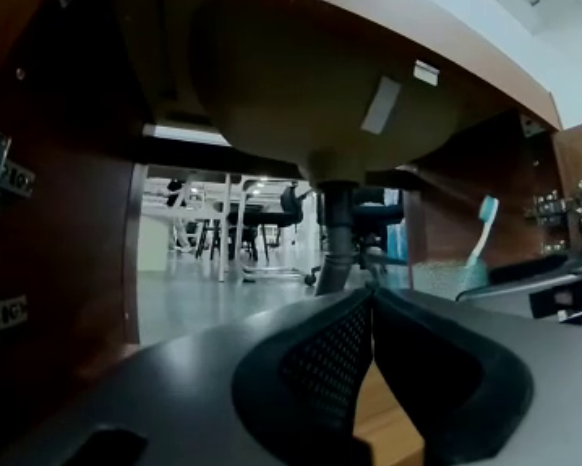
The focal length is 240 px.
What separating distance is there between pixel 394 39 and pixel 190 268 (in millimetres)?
2181

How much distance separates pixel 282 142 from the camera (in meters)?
0.282

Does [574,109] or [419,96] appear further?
[574,109]

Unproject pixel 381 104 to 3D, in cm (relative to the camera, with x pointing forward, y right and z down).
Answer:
(21.8, 9.0, -13.3)

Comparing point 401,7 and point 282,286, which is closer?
point 401,7

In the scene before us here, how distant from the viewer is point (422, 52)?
0.127 metres

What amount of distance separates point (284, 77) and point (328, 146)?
0.099 metres

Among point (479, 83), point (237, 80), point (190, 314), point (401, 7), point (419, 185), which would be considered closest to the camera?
point (401, 7)

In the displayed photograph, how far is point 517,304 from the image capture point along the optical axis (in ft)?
0.429

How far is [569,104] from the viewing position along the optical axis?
106.9 centimetres

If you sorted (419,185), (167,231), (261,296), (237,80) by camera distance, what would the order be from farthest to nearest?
(167,231) > (261,296) > (419,185) > (237,80)

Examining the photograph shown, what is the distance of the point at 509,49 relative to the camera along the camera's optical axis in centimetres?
148.3

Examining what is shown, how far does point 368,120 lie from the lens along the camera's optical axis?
0.749 feet

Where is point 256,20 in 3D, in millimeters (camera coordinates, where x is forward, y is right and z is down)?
(161, -41, -171)

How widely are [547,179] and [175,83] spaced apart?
56.6 cm

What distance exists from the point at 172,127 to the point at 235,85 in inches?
11.82

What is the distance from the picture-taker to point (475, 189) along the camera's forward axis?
35.6 centimetres

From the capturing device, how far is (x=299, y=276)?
5.819ft

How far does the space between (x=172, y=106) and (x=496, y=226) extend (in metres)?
0.591

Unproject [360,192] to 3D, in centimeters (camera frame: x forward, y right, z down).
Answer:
(166.3, 48.3, -27.7)

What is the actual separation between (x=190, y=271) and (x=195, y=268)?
0.198 metres

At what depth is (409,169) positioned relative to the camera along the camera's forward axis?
531 millimetres

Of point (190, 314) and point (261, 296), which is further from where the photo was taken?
point (261, 296)
